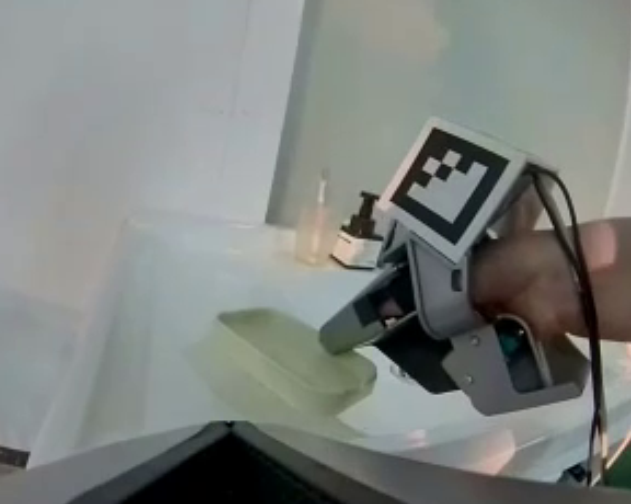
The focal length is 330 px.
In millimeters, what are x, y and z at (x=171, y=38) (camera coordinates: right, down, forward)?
(-225, -372, 470)

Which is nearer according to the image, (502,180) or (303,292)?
(502,180)

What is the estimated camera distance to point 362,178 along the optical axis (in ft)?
2.788

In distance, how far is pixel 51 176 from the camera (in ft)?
1.525

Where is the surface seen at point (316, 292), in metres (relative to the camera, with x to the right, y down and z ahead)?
(0.003, 0.064, 0.528)

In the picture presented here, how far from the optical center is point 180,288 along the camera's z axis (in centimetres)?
39.4

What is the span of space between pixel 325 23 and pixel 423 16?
279 millimetres

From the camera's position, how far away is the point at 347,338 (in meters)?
0.237

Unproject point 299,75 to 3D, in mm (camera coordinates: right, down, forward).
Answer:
(-23, -404, 716)

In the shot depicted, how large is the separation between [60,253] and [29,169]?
17.3 centimetres

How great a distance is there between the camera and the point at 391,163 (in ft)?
2.840

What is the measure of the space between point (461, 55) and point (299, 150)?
1.763 ft

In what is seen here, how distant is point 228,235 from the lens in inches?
23.17

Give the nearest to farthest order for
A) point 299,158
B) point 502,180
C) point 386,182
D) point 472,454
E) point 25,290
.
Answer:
point 502,180, point 472,454, point 25,290, point 299,158, point 386,182

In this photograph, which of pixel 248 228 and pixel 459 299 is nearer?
pixel 459 299

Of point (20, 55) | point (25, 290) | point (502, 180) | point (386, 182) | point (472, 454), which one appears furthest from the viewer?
point (386, 182)

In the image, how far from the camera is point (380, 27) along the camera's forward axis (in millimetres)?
743

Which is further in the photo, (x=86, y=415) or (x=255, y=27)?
(x=255, y=27)

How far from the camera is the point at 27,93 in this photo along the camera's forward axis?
1.326 ft

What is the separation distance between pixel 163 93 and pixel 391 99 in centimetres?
55.7

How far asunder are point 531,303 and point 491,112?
973mm

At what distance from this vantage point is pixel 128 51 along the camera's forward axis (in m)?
0.451

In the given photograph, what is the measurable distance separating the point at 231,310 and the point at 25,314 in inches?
20.66
